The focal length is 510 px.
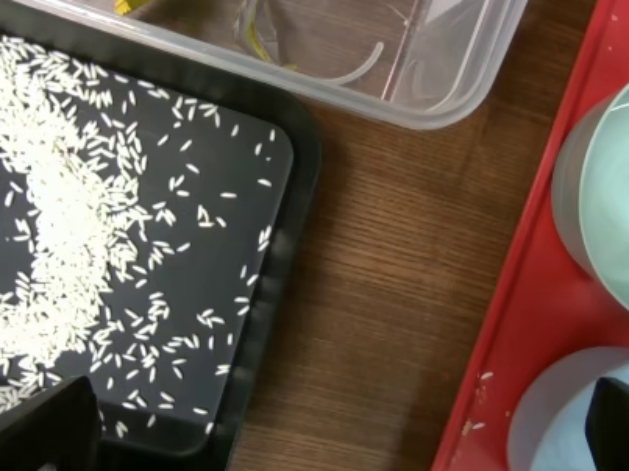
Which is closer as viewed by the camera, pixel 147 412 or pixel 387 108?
pixel 387 108

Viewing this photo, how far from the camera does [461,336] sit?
250mm

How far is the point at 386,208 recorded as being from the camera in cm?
24.0

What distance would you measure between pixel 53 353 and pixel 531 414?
0.22m

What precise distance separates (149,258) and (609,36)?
24.1 centimetres

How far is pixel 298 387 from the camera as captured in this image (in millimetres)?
248

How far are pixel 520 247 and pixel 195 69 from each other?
172mm

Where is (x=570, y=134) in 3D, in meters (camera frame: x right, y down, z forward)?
(0.123, -0.049, 0.235)

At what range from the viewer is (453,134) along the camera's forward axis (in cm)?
23.7

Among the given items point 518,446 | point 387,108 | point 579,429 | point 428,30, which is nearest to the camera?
point 387,108

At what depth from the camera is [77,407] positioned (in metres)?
0.09

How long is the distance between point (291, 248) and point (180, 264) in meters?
0.05

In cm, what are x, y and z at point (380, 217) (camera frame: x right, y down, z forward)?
(3.2, -0.9, 24.0)

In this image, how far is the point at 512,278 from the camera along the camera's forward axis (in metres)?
0.25

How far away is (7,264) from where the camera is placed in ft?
0.75

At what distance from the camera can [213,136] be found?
227 mm

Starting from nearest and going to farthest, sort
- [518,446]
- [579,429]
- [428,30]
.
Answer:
[428,30] < [518,446] < [579,429]

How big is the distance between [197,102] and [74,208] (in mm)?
71

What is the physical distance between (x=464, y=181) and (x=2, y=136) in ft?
0.68

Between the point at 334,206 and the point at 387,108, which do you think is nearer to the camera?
the point at 387,108

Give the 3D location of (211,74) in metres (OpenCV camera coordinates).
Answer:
(-0.043, -0.069, 0.217)

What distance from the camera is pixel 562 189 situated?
22.5cm
